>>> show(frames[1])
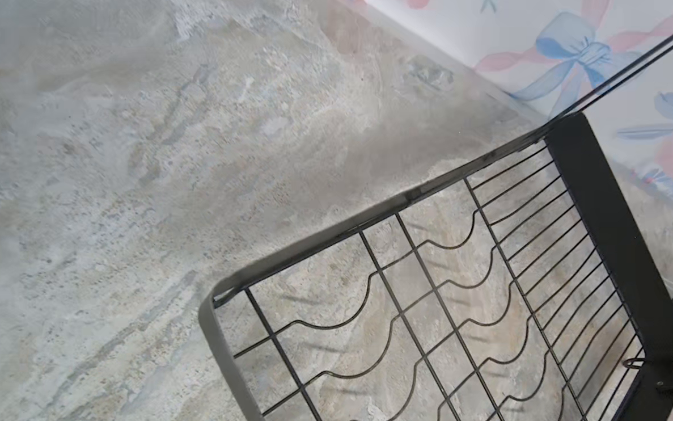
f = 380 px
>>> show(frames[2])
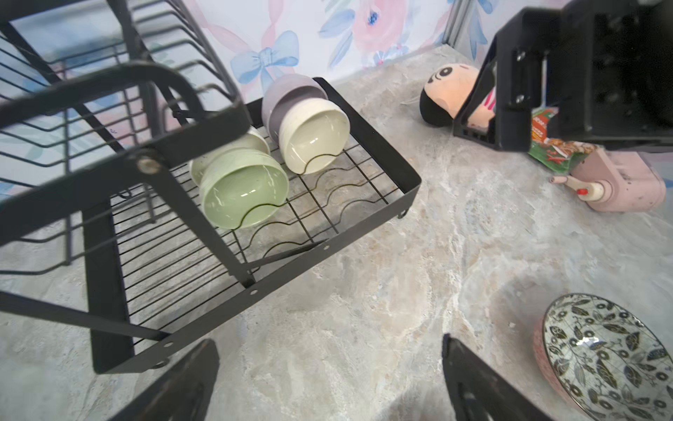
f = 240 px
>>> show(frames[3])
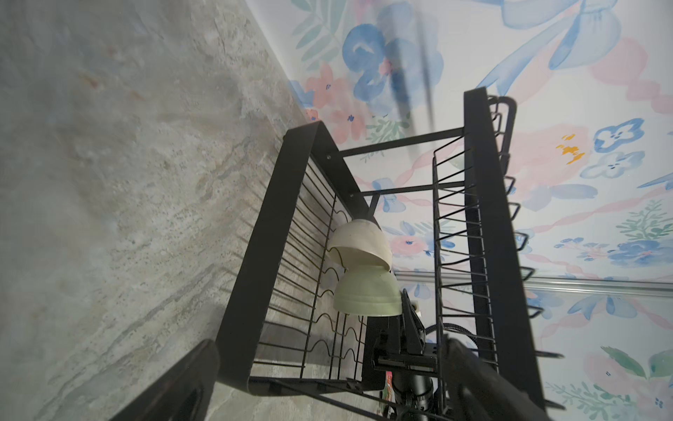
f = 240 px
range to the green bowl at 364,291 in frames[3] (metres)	0.337
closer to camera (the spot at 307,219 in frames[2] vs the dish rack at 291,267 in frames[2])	dish rack at 291,267 in frames[2]
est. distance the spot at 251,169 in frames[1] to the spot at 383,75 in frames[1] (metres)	0.162
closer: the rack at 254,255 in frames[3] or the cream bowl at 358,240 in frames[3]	rack
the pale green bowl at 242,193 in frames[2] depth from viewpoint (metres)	0.346
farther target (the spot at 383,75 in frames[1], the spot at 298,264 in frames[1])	spot at 383,75 in frames[1]
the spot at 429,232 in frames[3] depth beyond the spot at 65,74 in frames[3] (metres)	0.565
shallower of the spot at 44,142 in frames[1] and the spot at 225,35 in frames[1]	spot at 44,142 in frames[1]
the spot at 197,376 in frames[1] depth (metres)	0.232
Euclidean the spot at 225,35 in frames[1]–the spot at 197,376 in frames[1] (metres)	0.232
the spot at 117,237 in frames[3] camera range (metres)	0.166
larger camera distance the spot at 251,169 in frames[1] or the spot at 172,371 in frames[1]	spot at 251,169 in frames[1]
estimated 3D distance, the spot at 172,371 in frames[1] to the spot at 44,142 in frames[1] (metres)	0.141
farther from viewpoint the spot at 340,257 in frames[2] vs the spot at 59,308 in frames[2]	spot at 340,257 in frames[2]
